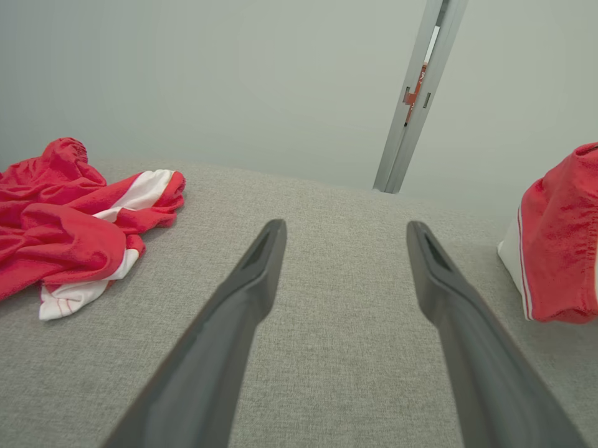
Guess how far the spot at column 399, row 158 is from the lens.
a. 150.6 centimeters b. 73.6 centimeters
-> b
How far is the spot at column 206, row 105 from where the picture was taken?
a. 33.3 centimeters b. 15.9 centimeters c. 69.9 centimeters d. 7.6 centimeters
-> c
How much distance separates the camera from the spot at column 17, row 360?
a. 31.1 centimeters b. 19.4 centimeters c. 12.1 centimeters
-> b
whether the spot at column 54, row 219 is farther from the viewer than the spot at column 227, row 223
a. Yes b. No
-> b
Give me the depth of the spot at column 340, row 101.
a. 109.6 centimeters b. 292.3 centimeters c. 67.2 centimeters d. 179.0 centimeters
-> c
From where this photo was taken, how far away is the spot at column 426, row 381?
a. 11.7 centimeters b. 20.8 centimeters
-> b
